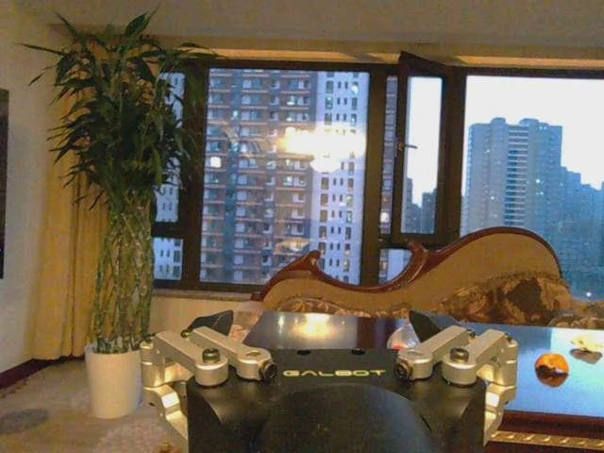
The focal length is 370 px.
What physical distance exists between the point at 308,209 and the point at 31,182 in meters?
1.59

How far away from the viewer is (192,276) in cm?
255.5

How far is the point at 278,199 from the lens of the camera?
101.36 inches

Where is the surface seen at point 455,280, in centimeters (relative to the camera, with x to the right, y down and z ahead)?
(75.5, 24.9, 186.2)

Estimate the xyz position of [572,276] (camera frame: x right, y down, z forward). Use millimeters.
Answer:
(1884, 324, 2612)

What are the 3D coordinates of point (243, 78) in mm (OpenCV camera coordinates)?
(-414, -1034, 2536)

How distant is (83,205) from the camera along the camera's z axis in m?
2.13

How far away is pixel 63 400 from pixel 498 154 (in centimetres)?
296.9

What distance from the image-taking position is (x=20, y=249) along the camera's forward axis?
6.286 ft

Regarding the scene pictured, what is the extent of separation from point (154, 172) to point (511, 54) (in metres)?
2.33

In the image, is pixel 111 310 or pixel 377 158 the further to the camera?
pixel 377 158

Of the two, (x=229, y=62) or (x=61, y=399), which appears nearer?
(x=61, y=399)

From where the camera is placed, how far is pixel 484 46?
235.3cm

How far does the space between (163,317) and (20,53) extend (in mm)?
1654

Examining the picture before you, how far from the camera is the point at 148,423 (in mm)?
1655

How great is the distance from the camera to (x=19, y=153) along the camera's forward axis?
6.154ft

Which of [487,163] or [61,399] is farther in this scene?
[487,163]

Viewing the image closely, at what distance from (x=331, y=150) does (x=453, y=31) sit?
3.231 ft

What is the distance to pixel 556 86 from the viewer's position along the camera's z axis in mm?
2583

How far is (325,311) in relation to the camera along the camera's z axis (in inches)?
65.87

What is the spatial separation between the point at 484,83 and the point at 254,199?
69.98 inches
